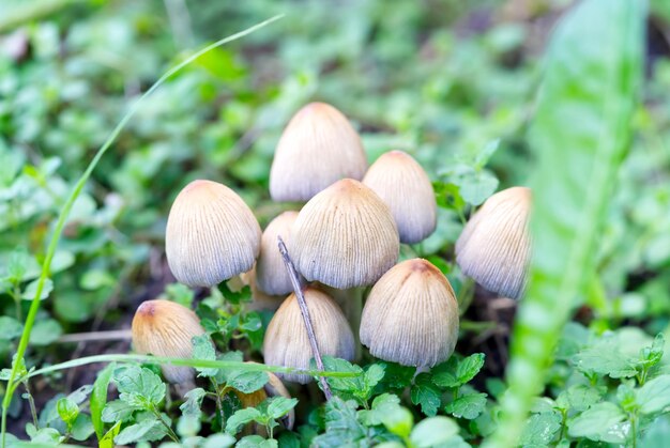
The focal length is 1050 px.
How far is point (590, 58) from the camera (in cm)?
22.1
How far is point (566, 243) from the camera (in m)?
0.212
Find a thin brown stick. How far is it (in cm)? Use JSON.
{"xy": [305, 313], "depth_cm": 27.4}
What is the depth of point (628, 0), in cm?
21.7
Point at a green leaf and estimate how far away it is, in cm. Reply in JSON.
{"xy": [101, 399], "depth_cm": 26.5}
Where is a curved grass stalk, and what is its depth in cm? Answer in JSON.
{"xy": [186, 364], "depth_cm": 25.0}
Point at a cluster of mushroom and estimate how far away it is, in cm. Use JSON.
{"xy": [341, 247], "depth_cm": 26.8}
